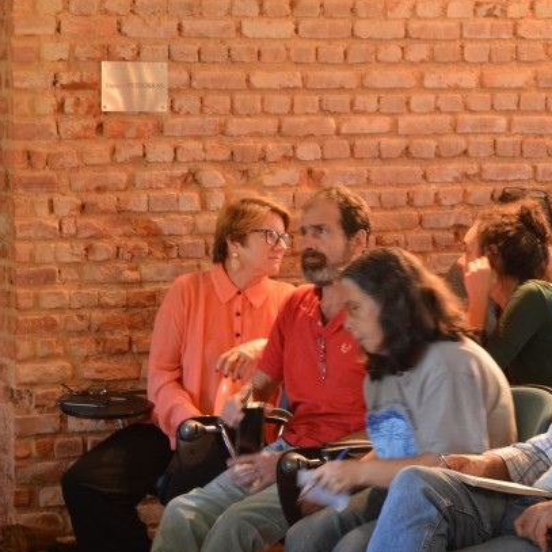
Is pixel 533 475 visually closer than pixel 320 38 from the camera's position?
Yes

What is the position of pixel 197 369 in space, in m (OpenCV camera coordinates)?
(-0.27, 0.32, 5.16)

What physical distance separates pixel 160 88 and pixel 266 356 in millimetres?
1100

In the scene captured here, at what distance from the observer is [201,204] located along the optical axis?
5470 mm

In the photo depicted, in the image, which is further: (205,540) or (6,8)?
(6,8)

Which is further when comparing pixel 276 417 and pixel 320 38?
pixel 320 38

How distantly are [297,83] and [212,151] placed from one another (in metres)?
0.40

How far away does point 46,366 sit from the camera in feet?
17.6

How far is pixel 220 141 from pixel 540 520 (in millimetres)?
2231

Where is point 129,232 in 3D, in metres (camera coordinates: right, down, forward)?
(-0.52, -0.15, 5.40)

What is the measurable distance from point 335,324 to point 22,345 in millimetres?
1234

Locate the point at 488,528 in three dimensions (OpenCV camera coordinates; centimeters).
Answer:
(53, 63, 381)

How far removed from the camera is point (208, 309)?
17.0 ft

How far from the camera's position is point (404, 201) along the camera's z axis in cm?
569

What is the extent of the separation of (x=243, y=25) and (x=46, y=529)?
1929 mm

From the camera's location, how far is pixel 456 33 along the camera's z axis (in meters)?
5.65

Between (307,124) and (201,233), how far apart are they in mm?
557

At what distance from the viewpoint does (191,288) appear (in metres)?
5.20

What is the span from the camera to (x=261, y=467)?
455cm

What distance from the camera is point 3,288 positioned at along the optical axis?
5396 millimetres

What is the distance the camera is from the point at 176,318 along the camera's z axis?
5175 millimetres
